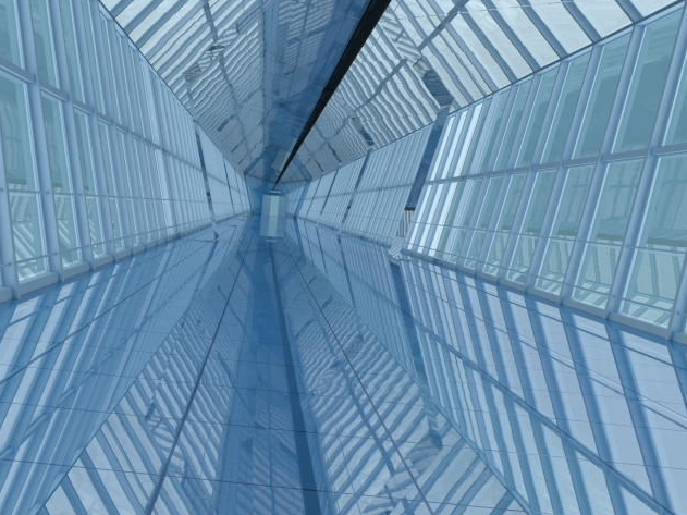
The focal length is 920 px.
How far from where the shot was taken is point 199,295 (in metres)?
11.1

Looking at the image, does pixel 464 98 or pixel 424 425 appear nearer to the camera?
pixel 424 425

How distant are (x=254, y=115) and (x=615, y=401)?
2591 cm

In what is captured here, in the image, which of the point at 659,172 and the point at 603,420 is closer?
the point at 603,420

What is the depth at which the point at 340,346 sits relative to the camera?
8168 mm

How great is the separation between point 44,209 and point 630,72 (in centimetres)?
971

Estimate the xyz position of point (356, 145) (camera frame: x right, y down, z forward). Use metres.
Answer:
(0.68, -5.00, 44.90)

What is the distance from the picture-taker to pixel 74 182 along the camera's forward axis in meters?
12.9

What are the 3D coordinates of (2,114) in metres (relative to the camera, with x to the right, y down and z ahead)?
(-8.69, -3.33, 23.47)

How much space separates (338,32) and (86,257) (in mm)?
4746

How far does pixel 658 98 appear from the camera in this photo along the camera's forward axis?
33346 mm

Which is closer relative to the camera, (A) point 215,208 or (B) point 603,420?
(B) point 603,420

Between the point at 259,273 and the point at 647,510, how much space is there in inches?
447

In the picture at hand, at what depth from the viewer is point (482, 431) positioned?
554 cm

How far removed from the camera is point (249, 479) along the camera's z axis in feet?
13.6

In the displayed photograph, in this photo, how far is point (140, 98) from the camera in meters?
22.7

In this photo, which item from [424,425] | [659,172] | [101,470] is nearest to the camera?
[101,470]

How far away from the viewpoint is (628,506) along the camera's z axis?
4.41 metres

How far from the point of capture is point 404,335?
9.36 m

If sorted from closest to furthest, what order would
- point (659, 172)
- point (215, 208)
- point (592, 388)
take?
point (592, 388), point (659, 172), point (215, 208)

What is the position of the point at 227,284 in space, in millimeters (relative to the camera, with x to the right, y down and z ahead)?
(-1516, 340, 12868)

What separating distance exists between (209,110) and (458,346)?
27.3 metres

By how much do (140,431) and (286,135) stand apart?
105 ft
